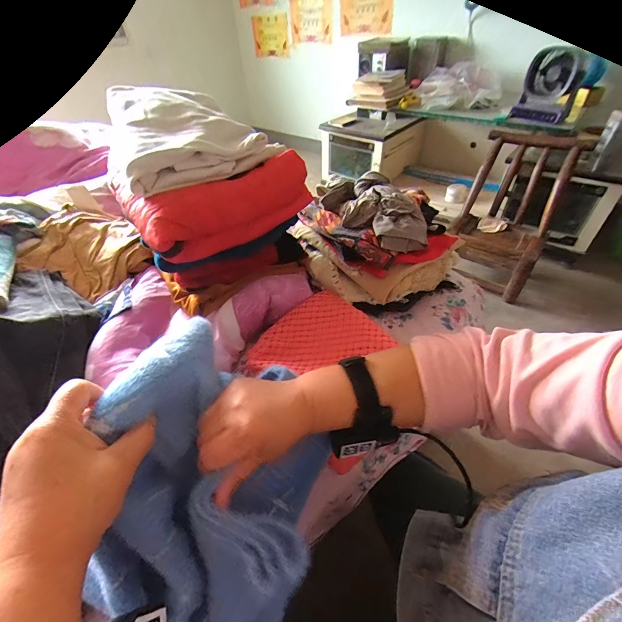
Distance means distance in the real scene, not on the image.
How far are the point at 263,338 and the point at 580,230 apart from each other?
1567mm

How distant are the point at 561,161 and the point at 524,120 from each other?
221mm

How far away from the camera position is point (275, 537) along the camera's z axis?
0.780 ft

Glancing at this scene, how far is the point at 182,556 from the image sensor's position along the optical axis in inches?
9.43

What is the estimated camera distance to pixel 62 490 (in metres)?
0.180

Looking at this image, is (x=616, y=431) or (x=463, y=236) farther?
(x=463, y=236)

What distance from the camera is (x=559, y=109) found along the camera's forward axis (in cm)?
124.5

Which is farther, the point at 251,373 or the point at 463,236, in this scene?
the point at 463,236

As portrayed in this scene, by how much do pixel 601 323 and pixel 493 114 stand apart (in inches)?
39.48

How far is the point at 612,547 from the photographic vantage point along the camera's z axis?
173mm

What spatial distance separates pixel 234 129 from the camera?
1.545 feet

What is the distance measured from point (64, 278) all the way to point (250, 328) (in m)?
0.377

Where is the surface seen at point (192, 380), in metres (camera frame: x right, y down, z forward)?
(-0.104, 0.061, 0.288)

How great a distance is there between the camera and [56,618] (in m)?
0.152

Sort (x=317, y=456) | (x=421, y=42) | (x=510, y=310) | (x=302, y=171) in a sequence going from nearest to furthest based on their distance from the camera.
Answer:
(x=317, y=456) → (x=302, y=171) → (x=510, y=310) → (x=421, y=42)

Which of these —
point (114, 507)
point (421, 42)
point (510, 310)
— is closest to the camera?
point (114, 507)

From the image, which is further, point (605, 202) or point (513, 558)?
point (605, 202)

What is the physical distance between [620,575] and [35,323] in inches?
23.94

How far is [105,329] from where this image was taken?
0.495 metres

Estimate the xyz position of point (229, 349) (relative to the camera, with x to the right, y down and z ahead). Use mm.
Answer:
(-128, 61, 514)

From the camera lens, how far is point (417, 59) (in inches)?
70.69

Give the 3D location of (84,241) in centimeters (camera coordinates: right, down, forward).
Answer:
(-44.6, -13.8, 64.2)

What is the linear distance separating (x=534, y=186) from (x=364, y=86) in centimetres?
87.2
